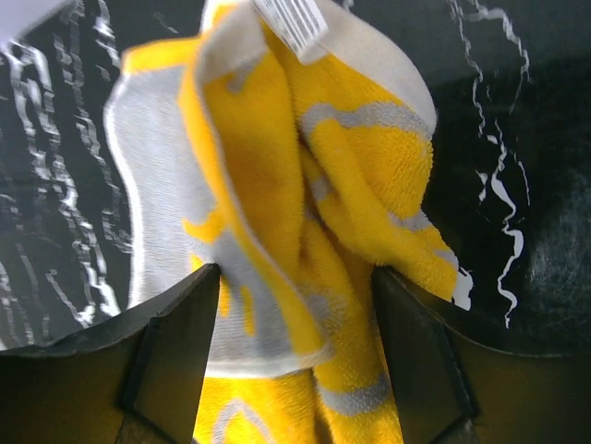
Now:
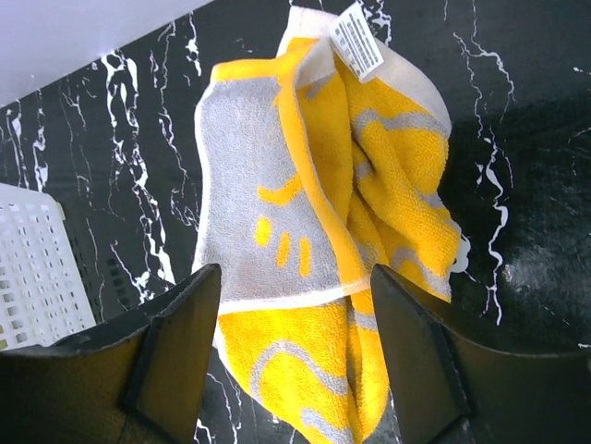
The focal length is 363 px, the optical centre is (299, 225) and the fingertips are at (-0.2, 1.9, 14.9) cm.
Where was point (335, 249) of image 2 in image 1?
[281, 308]
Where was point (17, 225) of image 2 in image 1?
out of view
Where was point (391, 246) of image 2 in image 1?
[364, 289]
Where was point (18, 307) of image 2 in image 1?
out of view
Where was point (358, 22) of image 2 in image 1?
out of view
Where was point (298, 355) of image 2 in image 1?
[258, 426]
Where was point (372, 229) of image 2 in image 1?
[338, 267]
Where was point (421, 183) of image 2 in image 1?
[398, 203]
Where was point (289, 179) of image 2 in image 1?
[210, 212]
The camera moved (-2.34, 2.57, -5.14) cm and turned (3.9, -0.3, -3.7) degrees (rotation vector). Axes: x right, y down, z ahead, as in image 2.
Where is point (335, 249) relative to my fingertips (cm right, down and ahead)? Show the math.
In image 1: (281, 308)
Lens distortion: small
With the camera's turn undone = (281, 308) rotated by (-3.9, 0.3, 3.7) degrees = (276, 333)
Parallax in y = 333 − 249 = 84 px
Pixels from centre = 333 − 225 = 108 px
Depth = (focal length × move down − pixels from centre × move ahead) / parallax = (363 × 2.57 − 108 × (-5.14)) / 84 = (932.91 − (-555.12)) / 84 = 1488.03 / 84 = 17.7 cm
Right of the camera = (x − centre x) × depth / focal length = (335 − 299) × 17.7 / 363 = 1.8 cm
Down from the camera = (y − centre y) × depth / focal length = (249 − 225) × 17.7 / 363 = 1.2 cm
Offset = (right, down, depth) − fingertips = (1.8, 1.2, 17.7) − (-0.2, 1.9, 14.9) = (2.0, -0.7, 2.8) cm
If I closed now, would that point be between the fingertips? no
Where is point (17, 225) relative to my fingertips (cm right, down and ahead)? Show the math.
In image 1: out of view, so can't triangulate
Depth ≈ 26.8 cm
Right of the camera ≈ -21.2 cm
Down from the camera ≈ -0.1 cm
Offset = (right, down, depth) − fingertips = (-21.2, -0.1, 26.8) − (-0.2, 1.9, 14.9) = (-21.0, -2.0, 11.9) cm
If I closed now, would that point be between the fingertips? no
